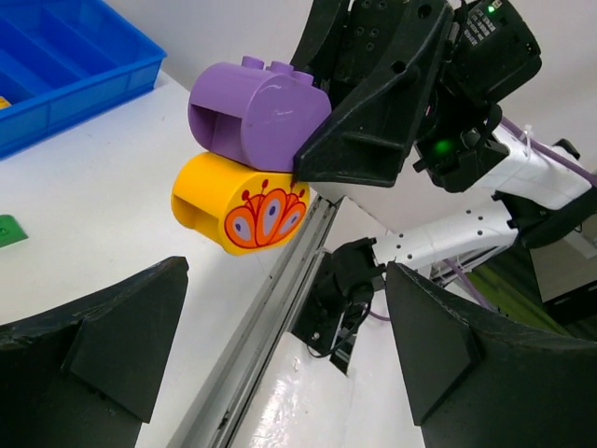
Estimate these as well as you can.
Is the purple lego located at (254,116) narrow enough to go between the gripper's fingers at their full opening of 3 centimetres? (yes/no)
Answer: no
In camera-relative terms, what left/right, up/down and forward/back movement carries the green square located at (11,232) to the position of the purple lego located at (254,116)?
Answer: 32.3 centimetres right / 4.8 centimetres up / 29.3 centimetres back
